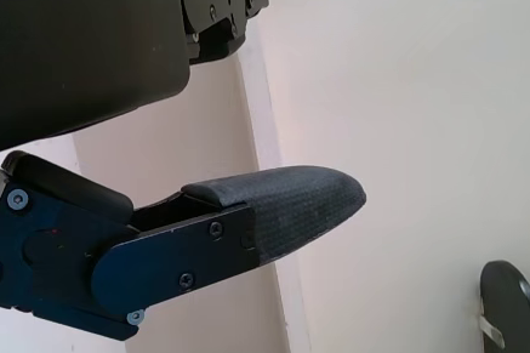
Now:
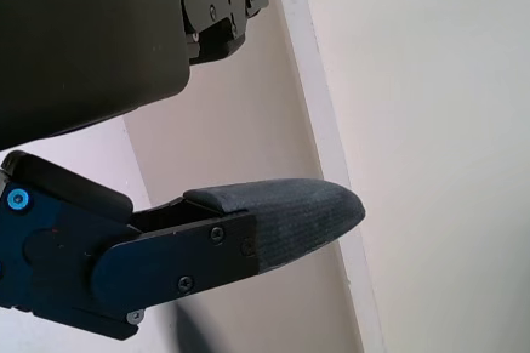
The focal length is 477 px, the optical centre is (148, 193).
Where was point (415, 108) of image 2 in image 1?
[356, 161]
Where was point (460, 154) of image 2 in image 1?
[393, 208]
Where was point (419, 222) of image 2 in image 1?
[354, 269]
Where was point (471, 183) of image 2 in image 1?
[402, 236]
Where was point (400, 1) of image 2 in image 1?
[347, 61]
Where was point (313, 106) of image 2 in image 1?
[262, 152]
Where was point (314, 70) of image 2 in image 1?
[265, 118]
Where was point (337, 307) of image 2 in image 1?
[274, 349]
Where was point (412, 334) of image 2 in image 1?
out of view
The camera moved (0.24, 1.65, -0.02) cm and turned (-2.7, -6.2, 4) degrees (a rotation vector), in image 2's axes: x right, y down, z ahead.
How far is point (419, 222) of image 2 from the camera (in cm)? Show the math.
In image 1: (354, 269)
Lens distortion: small
With the camera's turn undone = (354, 269) rotated by (2.7, 6.2, -4) degrees = (421, 233)
Disparity in y = 233 - 222 = 11 px
Pixels from centre = 233 - 193 = 40 px
Depth = (focal length * move down - pixels from centre * move ahead) / disparity = (477 * 1.65 - 40 * (-0.02)) / 11 = (787.05 - (-0.8)) / 11 = 787.85 / 11 = 71.6 cm
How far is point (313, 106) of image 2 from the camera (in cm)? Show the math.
In image 1: (262, 152)
Lens distortion: small
With the camera's turn undone = (262, 152) rotated by (2.7, 6.2, -4) degrees = (315, 118)
Disparity in y = 118 - 106 = 12 px
Pixels from centre = 118 - 193 = -75 px
Depth = (focal length * move down - pixels from centre * move ahead) / disparity = (477 * 1.65 - (-75) * (-0.02)) / 12 = (787.05 - 1.5) / 12 = 785.55 / 12 = 65.5 cm
